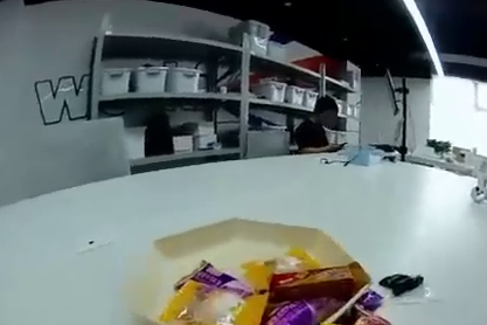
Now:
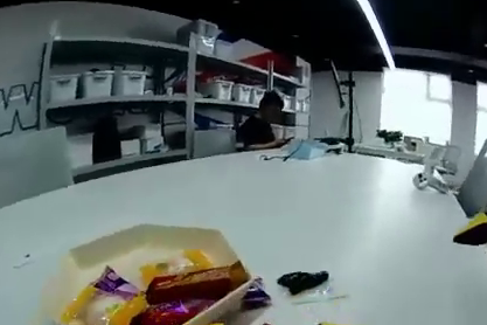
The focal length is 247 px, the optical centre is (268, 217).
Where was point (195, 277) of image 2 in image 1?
[318, 276]
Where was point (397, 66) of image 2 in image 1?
[446, 73]
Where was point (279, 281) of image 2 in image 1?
[382, 282]
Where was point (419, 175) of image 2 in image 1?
[476, 189]
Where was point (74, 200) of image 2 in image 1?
[138, 189]
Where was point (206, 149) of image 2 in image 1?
[259, 149]
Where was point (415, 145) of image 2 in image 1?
[464, 156]
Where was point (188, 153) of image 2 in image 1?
[242, 152]
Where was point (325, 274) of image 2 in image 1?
[420, 278]
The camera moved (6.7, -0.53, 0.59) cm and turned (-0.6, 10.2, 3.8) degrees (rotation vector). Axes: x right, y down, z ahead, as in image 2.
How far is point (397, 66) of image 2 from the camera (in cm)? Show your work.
Match in image 1: (446, 73)
Lens distortion: too large to triangulate
Estimated depth ≈ 413.9 cm
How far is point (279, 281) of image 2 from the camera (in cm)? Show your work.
Match in image 1: (382, 282)
Lens distortion: too large to triangulate
Estimated depth ≈ 24.2 cm
